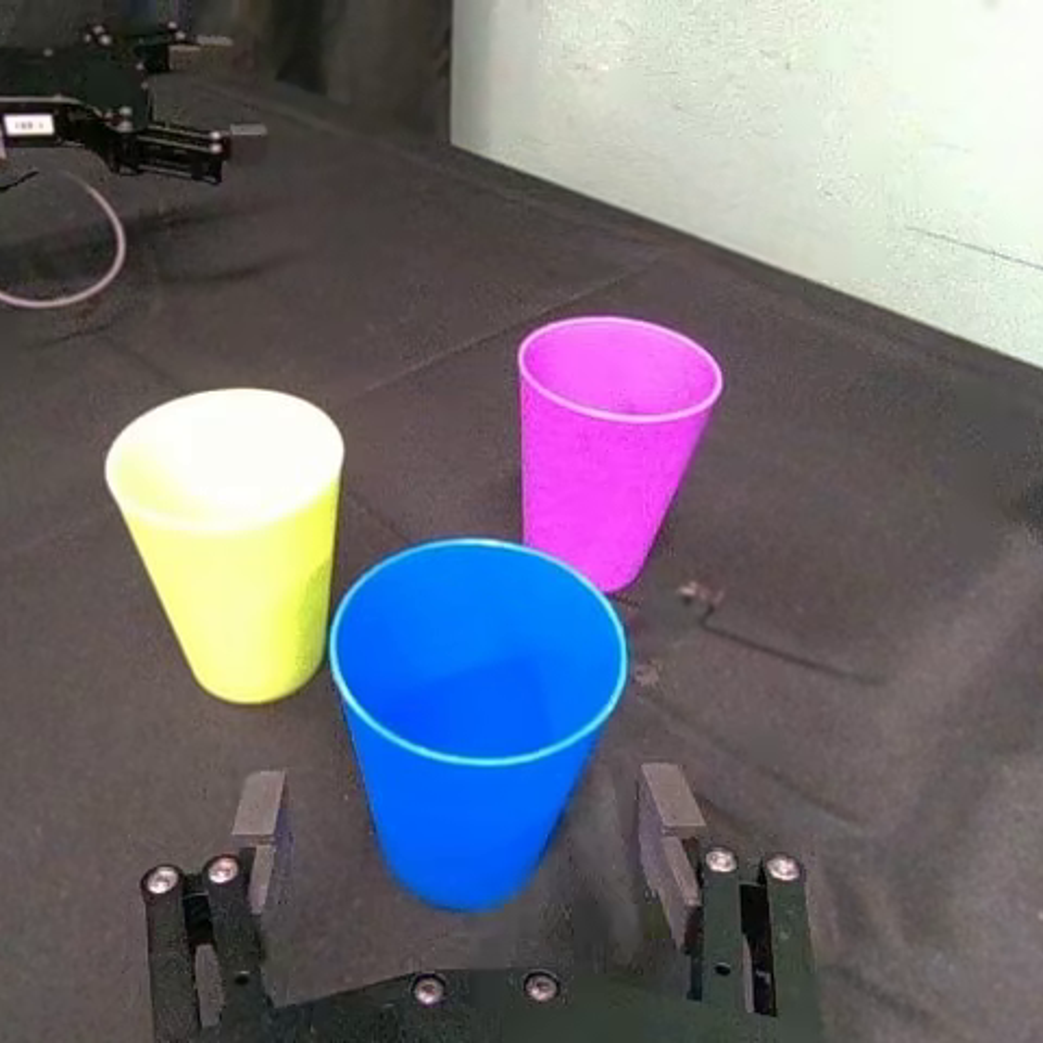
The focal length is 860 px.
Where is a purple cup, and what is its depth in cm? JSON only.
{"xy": [620, 392], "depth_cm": 30.8}
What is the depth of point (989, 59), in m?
0.60
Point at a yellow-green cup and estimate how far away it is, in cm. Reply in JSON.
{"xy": [222, 479], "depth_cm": 26.2}
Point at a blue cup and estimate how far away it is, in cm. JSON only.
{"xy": [479, 652], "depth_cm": 22.8}
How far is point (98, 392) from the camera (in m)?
0.41
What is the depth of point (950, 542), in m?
0.33
